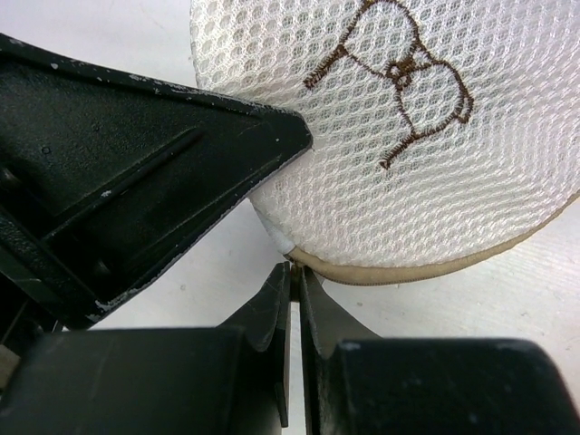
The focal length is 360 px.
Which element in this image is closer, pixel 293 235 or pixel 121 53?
pixel 293 235

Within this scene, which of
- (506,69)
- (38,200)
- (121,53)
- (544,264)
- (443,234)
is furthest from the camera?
(121,53)

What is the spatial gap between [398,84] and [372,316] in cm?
16.6

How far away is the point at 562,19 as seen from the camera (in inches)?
4.67

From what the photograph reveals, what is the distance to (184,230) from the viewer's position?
10.7 centimetres

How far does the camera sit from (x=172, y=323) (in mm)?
280

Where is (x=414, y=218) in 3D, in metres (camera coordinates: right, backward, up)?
(0.047, -0.143, 0.002)

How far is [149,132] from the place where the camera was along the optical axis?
3.86 inches

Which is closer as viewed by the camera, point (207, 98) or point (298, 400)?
point (207, 98)

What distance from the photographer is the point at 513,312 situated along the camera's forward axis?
0.222 meters

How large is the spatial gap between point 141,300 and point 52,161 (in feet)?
0.739

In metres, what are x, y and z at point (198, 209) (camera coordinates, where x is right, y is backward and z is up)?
(-0.030, -0.109, 0.004)

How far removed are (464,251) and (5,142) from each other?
156mm

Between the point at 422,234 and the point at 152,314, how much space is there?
0.230 m

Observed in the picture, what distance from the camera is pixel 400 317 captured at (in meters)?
0.239

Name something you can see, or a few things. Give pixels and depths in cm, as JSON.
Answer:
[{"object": "bag", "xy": [408, 136], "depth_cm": 12.9}]

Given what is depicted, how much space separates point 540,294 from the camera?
220 mm

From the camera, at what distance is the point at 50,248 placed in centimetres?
8.5
